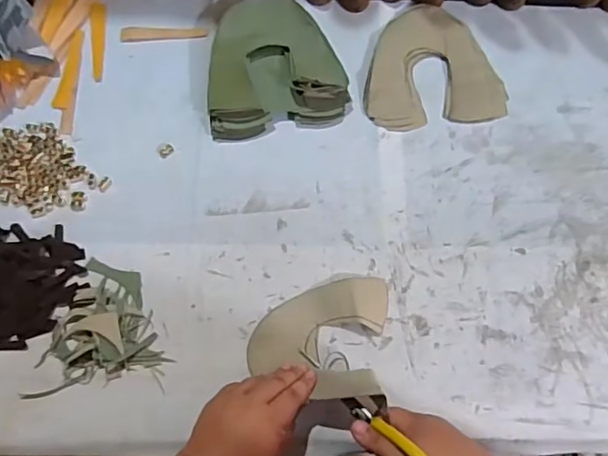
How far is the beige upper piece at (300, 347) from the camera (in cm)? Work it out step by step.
Endpoints: (253, 331), (383, 330)
Real size: about 13.5 cm
Apparent size = sqrt((383 - 253)^2 + (331 - 330)^2) = 130 px
Focal length: about 550 px
Depth = focal length * real size / apparent size = 550 * 13.5 / 130 = 57.1 cm
